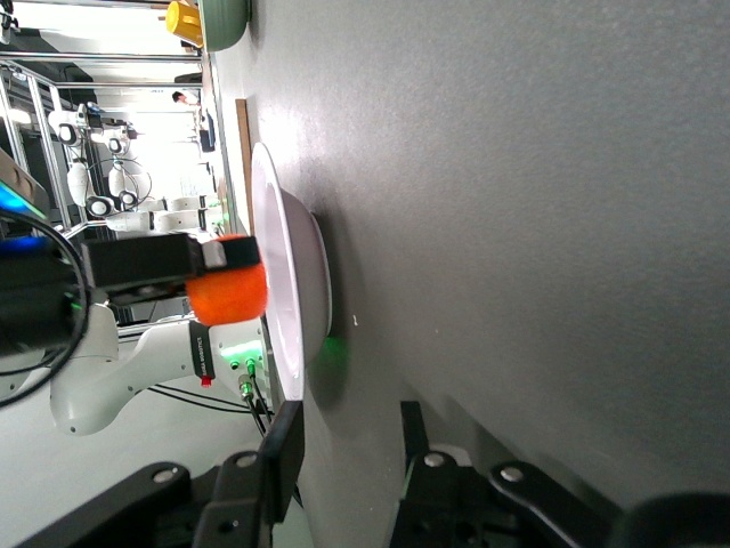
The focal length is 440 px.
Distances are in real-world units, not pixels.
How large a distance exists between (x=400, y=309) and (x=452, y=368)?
0.047 metres

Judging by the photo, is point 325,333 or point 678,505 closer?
point 678,505

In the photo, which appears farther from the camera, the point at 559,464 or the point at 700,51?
the point at 559,464

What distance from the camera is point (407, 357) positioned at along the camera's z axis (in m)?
0.205

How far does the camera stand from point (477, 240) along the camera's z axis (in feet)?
0.451

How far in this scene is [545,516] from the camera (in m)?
0.093

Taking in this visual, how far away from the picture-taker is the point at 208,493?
110 millimetres

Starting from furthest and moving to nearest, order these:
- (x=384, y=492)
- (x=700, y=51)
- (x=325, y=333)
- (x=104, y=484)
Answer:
(x=104, y=484) → (x=325, y=333) → (x=384, y=492) → (x=700, y=51)

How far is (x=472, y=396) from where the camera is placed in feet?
0.503

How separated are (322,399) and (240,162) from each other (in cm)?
56.4

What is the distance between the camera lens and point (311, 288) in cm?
29.0

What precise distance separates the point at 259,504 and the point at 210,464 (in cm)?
87.0

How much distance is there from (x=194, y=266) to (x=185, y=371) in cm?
66.3

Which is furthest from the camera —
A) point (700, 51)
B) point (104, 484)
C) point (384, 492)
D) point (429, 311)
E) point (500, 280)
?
point (104, 484)

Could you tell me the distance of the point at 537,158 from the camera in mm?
108

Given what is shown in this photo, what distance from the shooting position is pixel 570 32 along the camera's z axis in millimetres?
94

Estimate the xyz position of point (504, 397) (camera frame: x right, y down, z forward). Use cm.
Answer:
(4.2, 3.7, 13.5)

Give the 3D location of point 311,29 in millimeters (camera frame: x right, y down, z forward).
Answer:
(-36, -158, 282)

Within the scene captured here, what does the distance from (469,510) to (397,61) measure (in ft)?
0.515

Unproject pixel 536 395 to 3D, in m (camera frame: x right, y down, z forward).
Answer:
(0.046, 0.033, 0.121)

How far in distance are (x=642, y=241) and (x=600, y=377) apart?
3.2cm

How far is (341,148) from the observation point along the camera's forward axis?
25.7cm
